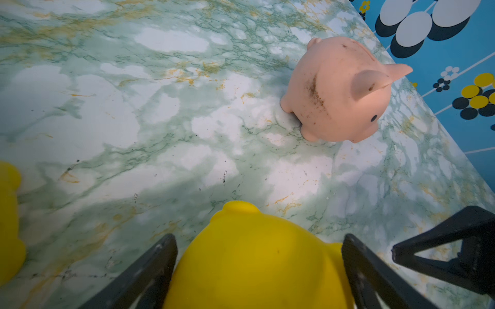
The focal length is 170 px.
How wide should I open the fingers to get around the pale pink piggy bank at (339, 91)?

roughly 10.3cm

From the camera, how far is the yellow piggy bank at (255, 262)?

roughly 7.1cm

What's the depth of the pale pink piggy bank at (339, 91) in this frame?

roughly 17.0cm

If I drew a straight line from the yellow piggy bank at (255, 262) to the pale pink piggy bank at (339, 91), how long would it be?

roughly 16.0cm

